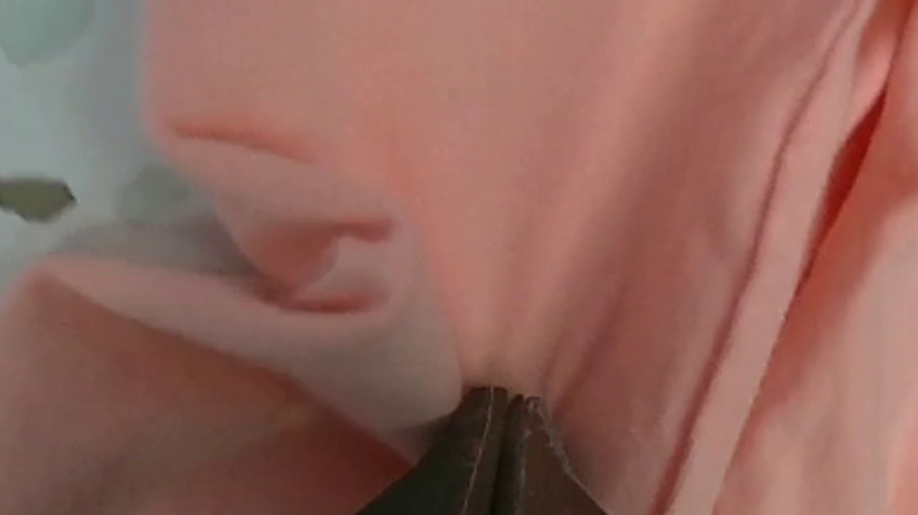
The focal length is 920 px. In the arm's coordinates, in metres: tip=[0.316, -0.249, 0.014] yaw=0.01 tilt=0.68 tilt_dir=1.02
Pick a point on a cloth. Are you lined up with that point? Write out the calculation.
Cloth: pixel (567, 38)
Spot straight below the gripper: (494, 398)
Offset right in the image ≈ 0.012 m
Offset up in the image ≈ 0.058 m
Image right, in the arm's axes = (cos(yaw), sin(yaw)) = (cos(0.01), sin(0.01)) = (1.000, 0.010)
Image up, in the arm's axes = (-sin(yaw), cos(yaw)) = (-0.010, 1.000)
Move = offset right × image right + offset up × image up = 0.012 × (1.000, 0.010) + 0.058 × (-0.010, 1.000) = (0.011, 0.058) m
Target = tip + move = (0.316, -0.249) + (0.011, 0.058) = (0.327, -0.191) m
Length of the move = √(0.011² + 0.058²) = 0.059 m
Lined up (within 0.02 m)? 0.059 ≥ 0.02, so no
